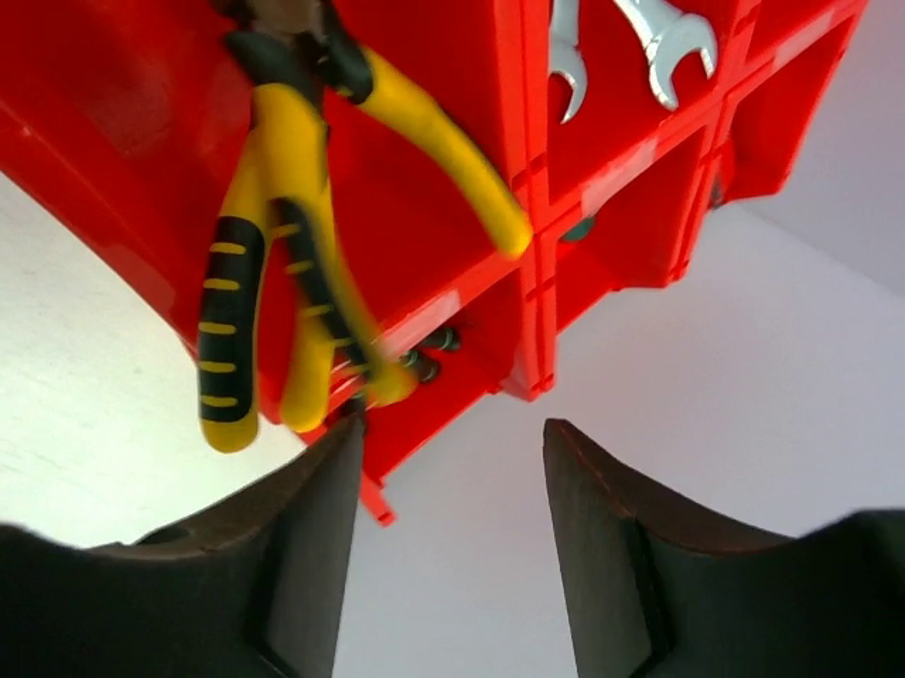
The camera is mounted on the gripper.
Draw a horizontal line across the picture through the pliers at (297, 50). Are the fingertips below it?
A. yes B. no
A
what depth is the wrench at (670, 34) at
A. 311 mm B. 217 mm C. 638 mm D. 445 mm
B
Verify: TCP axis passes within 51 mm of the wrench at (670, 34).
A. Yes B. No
B
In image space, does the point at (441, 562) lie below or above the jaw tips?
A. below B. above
A
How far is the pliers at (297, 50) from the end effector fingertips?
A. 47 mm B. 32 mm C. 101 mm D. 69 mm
C
